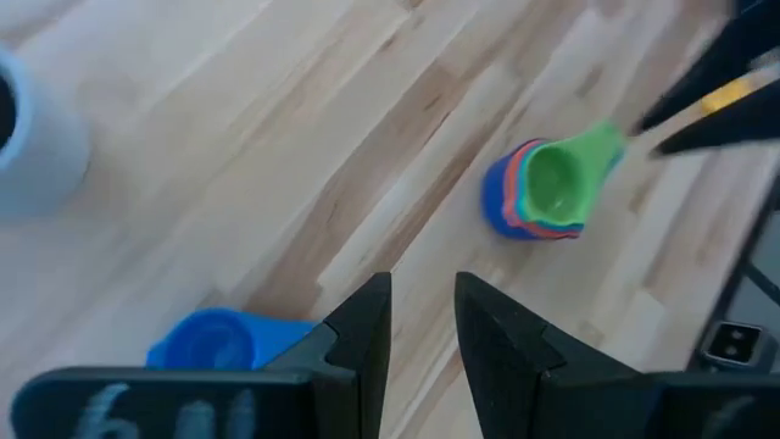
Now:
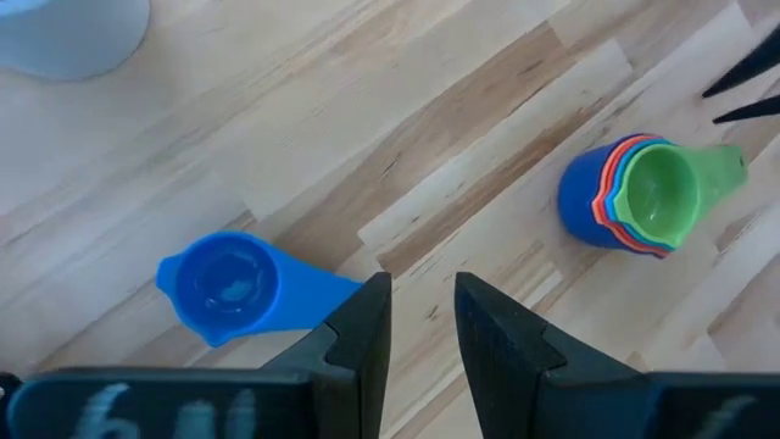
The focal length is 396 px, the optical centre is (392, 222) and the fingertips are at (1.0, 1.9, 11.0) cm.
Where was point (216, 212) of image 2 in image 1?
[187, 295]
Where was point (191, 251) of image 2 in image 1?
[174, 335]
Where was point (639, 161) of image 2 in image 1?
[531, 164]
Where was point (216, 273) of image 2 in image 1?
[201, 348]
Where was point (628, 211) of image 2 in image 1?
[535, 208]
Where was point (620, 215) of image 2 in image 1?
[530, 213]
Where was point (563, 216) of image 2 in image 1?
[491, 220]
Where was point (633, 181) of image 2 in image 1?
[534, 180]
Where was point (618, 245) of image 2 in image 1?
[537, 238]
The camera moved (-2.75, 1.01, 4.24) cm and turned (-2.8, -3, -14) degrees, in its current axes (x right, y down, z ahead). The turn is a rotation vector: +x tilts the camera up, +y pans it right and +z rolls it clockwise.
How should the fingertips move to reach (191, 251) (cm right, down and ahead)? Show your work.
In image 1: (174, 335)
Lens distortion: small
Without the rotation = (174, 335) rotated by (2.8, 3, 14) degrees = (184, 260)
Parallax in y = 260 − 251 = 9 px, too small to triangulate
Depth by eye ≈ 21.9 cm
Right of the camera = (x − centre x) × depth / focal length = (191 − 392) × 21.9 / 396 = -11.1 cm
Down from the camera = (y − centre y) × depth / focal length = (251 − 222) × 21.9 / 396 = 1.6 cm
From the fingertips = (right, down, depth) − fingertips = (-11.1, 1.6, 21.9) − (1.0, 1.9, 11.0) = (-12.1, -0.3, 10.9) cm
If I closed now, would that point be between the fingertips? no
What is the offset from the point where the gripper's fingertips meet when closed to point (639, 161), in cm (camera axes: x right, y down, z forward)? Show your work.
In image 1: (531, 164)
Lens distortion: small
Without the rotation = (531, 164) rotated by (2.8, 3, 14) degrees = (568, 182)
Parallax in x = 568 − 639 = -71 px
Pixels from centre = 568 − 392 = 176 px
Depth = (focal length × move right − pixels from centre × move ahead) / parallax = (396 × (-2.75) − 176 × 4.24) / (-71) = (-1089 − 746.24) / (-71) = -1835.24 / (-71) = 25.8 cm
Right of the camera = (x − centre x) × depth / focal length = (639 − 392) × 25.8 / 396 = 16.1 cm
Down from the camera = (y − centre y) × depth / focal length = (161 − 222) × 25.8 / 396 = -4.0 cm
From the fingertips = (right, down, depth) − fingertips = (16.1, -4.0, 25.8) − (1.0, 1.9, 11.0) = (15.1, -5.9, 14.8) cm
If I closed now, would that point be between the fingertips? no
